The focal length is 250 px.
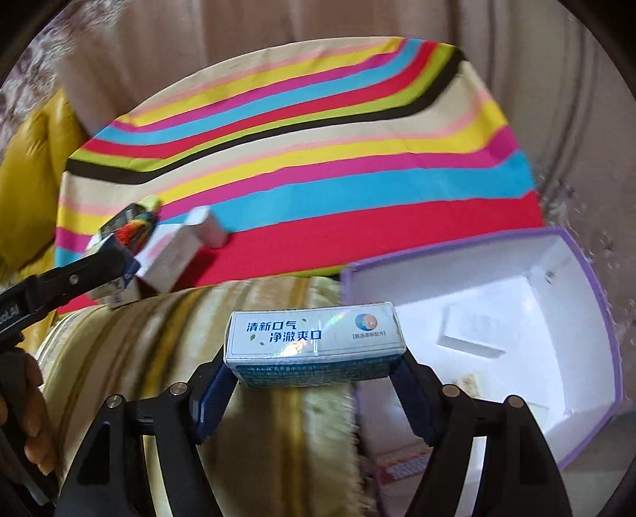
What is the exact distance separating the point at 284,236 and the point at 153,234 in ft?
0.506

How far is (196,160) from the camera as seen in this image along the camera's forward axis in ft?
1.296

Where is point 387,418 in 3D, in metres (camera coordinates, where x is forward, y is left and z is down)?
(0.219, -0.078, 0.152)

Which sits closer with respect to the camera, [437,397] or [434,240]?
[437,397]

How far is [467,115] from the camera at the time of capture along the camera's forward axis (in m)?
0.270

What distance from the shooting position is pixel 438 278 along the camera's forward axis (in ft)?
0.786

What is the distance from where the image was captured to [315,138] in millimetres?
348

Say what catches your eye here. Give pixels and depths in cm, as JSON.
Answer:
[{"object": "purple-rimmed white box", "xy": [516, 318], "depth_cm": 24.3}, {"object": "blue-and-white toothpaste-style box", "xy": [313, 336], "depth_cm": 9.3}]

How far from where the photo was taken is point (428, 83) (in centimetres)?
31.4

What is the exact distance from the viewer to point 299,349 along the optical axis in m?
0.090

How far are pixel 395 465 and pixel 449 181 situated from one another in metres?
0.315

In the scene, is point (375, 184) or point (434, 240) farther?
point (375, 184)

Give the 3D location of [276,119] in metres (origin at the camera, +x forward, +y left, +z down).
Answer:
(0.425, 0.077, -0.317)

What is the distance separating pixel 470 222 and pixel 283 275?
198mm

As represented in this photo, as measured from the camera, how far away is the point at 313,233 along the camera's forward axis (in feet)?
0.779

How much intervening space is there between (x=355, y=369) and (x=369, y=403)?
0.175 meters

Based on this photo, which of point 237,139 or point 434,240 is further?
point 237,139

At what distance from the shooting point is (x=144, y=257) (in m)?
0.198
